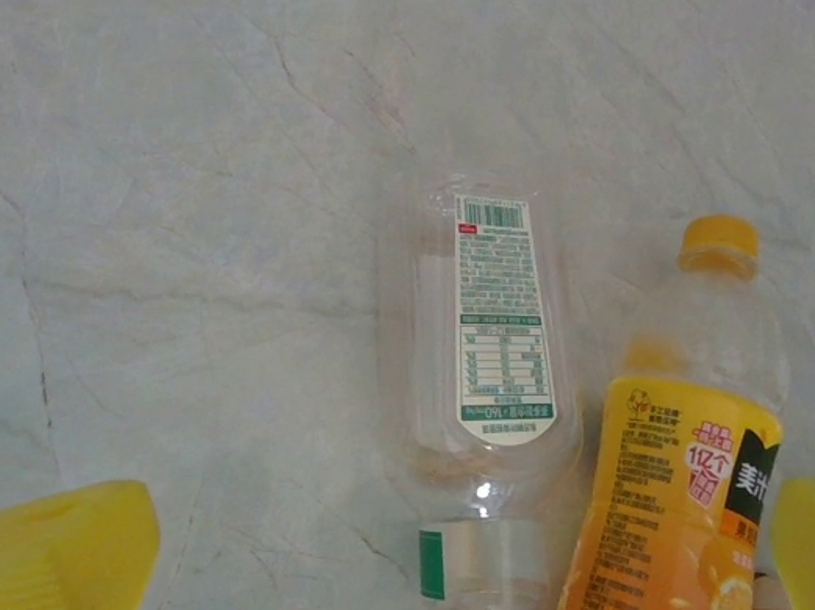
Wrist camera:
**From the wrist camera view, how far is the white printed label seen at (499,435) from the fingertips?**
around 8.5cm

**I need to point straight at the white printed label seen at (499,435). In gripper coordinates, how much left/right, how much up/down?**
1.2cm to the right and 4.5cm down

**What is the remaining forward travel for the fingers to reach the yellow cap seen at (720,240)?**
around 16.2cm

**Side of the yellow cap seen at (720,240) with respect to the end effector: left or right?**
right

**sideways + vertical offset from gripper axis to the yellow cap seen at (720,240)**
10.6cm to the right and 2.2cm down

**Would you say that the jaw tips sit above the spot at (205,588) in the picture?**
yes

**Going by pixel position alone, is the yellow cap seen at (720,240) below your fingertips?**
no

